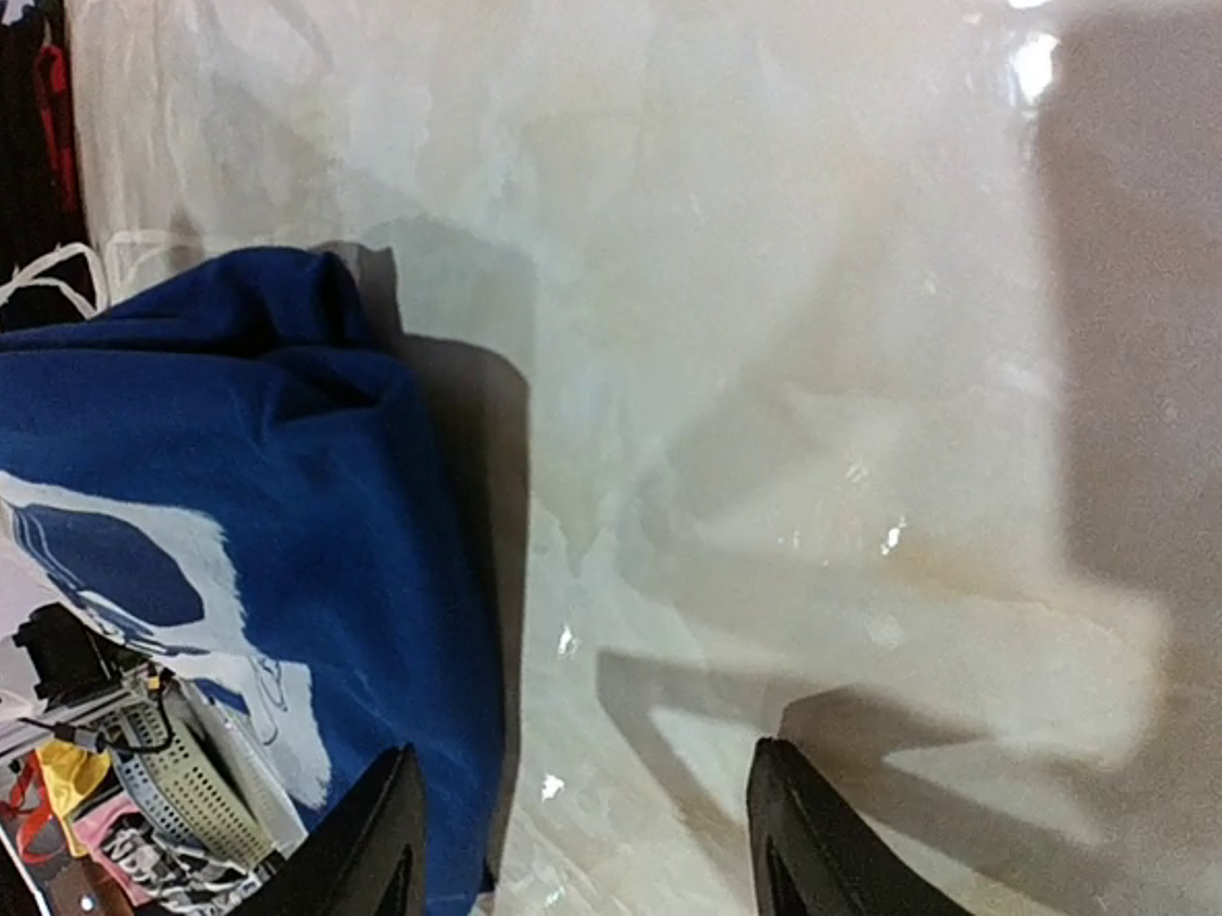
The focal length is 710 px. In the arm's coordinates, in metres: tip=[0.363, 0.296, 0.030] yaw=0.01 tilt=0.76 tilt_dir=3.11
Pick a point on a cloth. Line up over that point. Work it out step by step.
Cloth: pixel (273, 553)
Spot straight below the gripper: (682, 697)
Gap right in the picture: about -0.077 m
Gap up in the picture: about 0.009 m
Picture right, in the arm's axes = (cos(yaw), sin(yaw)) = (cos(0.01), sin(0.01)) = (1.000, 0.010)
Picture up, in the arm's axes = (-sin(yaw), cos(yaw)) = (-0.010, 1.000)
Move = gap right * picture right + gap up * picture up = -0.077 * (1.000, 0.010) + 0.009 * (-0.010, 1.000) = (-0.077, 0.008) m
Goal = tip + move = (0.363, 0.296) + (-0.077, 0.008) = (0.286, 0.304) m
Distance to move = sqrt((-0.077)^2 + 0.008^2) = 0.077 m
Lined up before moving (within 0.02 m)? 0.077 >= 0.02, so no
